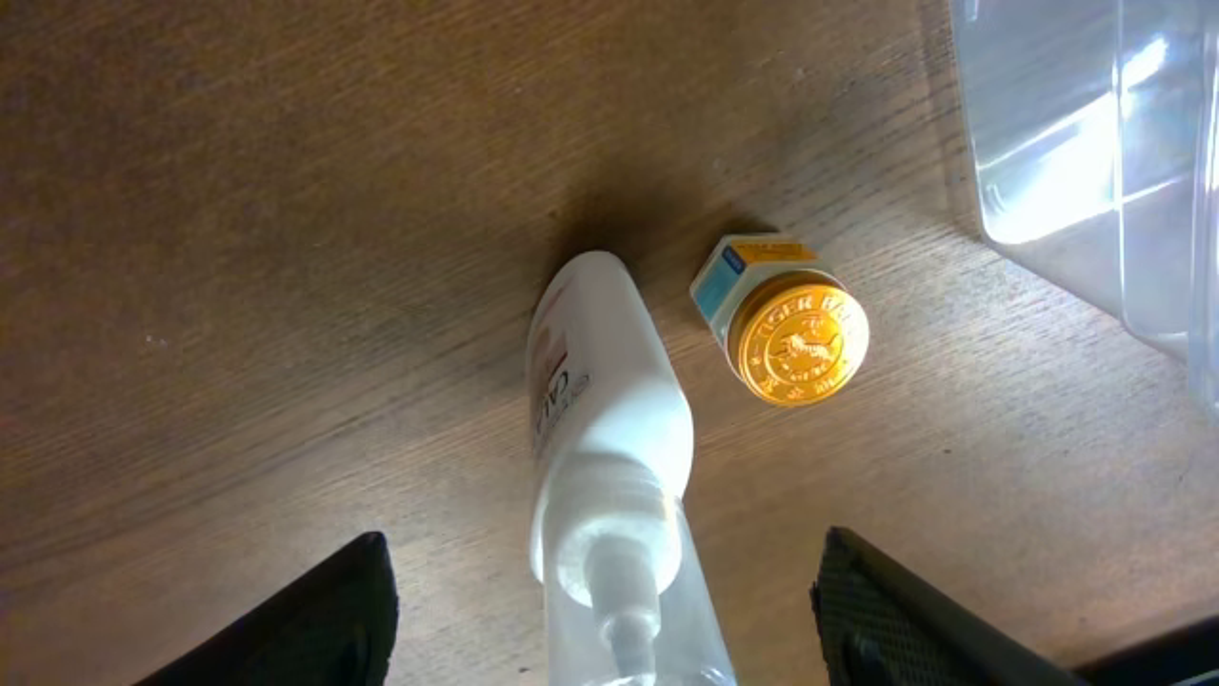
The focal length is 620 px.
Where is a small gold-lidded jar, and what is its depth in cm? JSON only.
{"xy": [781, 311], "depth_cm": 16.9}
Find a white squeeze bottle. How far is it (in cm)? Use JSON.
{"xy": [633, 629], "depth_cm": 10.2}
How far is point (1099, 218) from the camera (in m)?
0.225
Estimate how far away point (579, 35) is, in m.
0.179
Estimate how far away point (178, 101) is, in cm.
17.5
